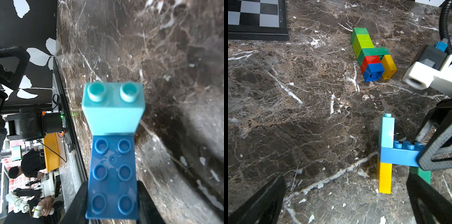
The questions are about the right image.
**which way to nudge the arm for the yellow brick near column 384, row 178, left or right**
Right.

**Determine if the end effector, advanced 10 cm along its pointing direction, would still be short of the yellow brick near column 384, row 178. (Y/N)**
N.

